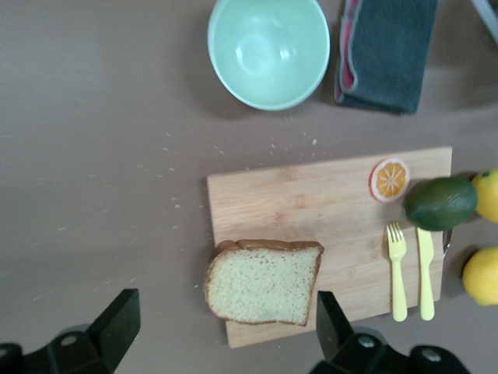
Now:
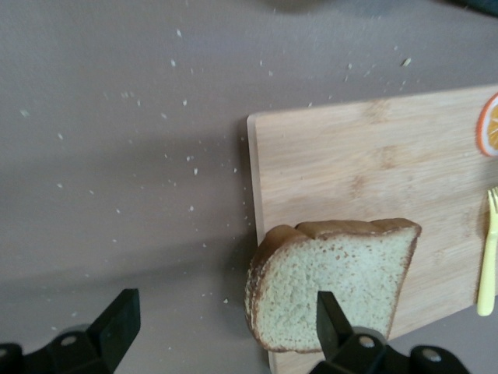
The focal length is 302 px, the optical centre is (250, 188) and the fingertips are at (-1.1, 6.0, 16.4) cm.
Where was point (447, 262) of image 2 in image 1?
[360, 275]
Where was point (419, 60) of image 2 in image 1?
[322, 140]
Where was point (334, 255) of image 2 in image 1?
[258, 261]
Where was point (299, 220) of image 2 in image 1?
[239, 237]
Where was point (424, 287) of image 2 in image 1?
[342, 293]
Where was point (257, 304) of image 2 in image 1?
[208, 286]
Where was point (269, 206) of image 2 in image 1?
[218, 228]
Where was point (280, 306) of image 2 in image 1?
[223, 289]
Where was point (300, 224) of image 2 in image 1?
[239, 240]
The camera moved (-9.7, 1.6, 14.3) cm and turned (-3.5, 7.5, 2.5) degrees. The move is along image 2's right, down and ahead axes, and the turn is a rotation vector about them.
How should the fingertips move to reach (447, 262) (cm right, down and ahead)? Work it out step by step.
Same point in image 1: (360, 275)
Lens distortion: small
With the camera's turn undone = (360, 275) rotated by (3.5, -7.5, -2.5) degrees = (319, 249)
Parallax in x = 319 - 447 = -128 px
Pixels from centre = 319 - 250 = 69 px
Depth = (focal length · move right - pixels from centre · move ahead) / parallax = (302 · (-9.7) - 69 · 14.3) / (-128) = (-2929.4 - 986.7) / (-128) = -3916.1 / (-128) = 30.6 cm
Right of the camera ≈ 20.2 cm
Down from the camera ≈ 7.6 cm
Offset = (right, down, depth) - fingertips = (20.2, 7.6, 30.6) - (-1.1, 6.0, 16.4) = (21.3, 1.6, 14.2) cm
Between the fingers? no
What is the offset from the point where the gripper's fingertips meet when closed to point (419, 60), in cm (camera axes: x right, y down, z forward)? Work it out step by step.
Same point in image 1: (322, 140)
Lens distortion: small
With the camera's turn undone = (322, 140) rotated by (3.5, -7.5, -2.5) degrees = (279, 120)
Parallax in x = 279 - 419 = -140 px
Pixels from centre = 279 - 250 = 29 px
Depth = (focal length · move right - pixels from centre · move ahead) / parallax = (302 · (-9.7) - 29 · 14.3) / (-140) = (-2929.4 - 414.7) / (-140) = -3344.1 / (-140) = 23.9 cm
Right of the camera = (x - centre x) · depth / focal length = (419 - 250) · 23.9 / 302 = 13.4 cm
Down from the camera = (y - centre y) · depth / focal length = (60 - 188) · 23.9 / 302 = -10.1 cm
Offset = (right, down, depth) - fingertips = (13.4, -10.1, 23.9) - (-1.1, 6.0, 16.4) = (14.5, -16.1, 7.5) cm
Between the fingers? no
